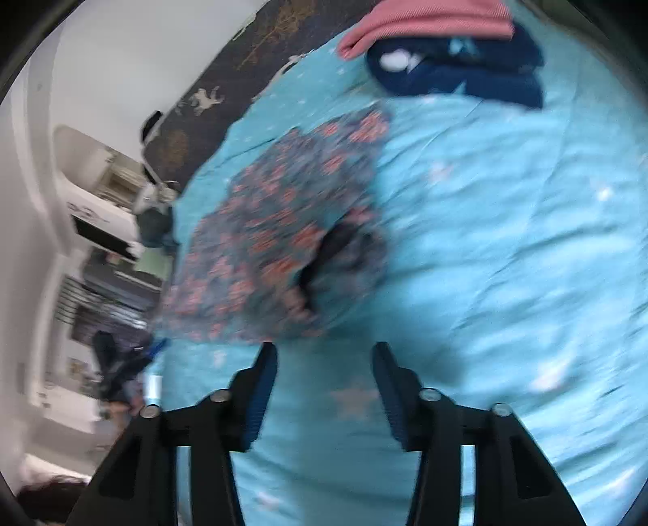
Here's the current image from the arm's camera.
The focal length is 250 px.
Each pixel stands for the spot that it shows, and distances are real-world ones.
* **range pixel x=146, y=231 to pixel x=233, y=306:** 138 cm
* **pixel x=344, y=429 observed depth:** 12 cm
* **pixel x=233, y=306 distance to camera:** 24 cm
